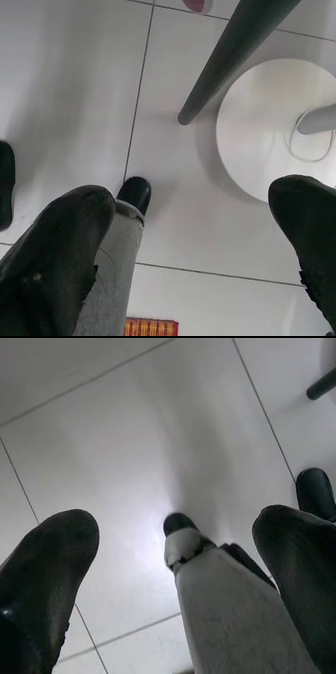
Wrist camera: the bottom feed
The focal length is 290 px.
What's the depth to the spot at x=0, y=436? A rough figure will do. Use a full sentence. In this image, the depth of the spot at x=0, y=436 is roughly 63 cm.
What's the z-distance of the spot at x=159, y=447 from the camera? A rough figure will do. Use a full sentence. The depth of the spot at x=159, y=447 is 62 cm.
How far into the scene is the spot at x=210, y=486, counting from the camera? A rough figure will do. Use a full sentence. The distance between the lens and the spot at x=210, y=486 is 63 cm.
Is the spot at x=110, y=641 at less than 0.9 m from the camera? yep
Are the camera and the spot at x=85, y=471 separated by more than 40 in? nope
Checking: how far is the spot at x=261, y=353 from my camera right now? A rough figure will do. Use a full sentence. The range from the camera to the spot at x=261, y=353 is 61 cm.
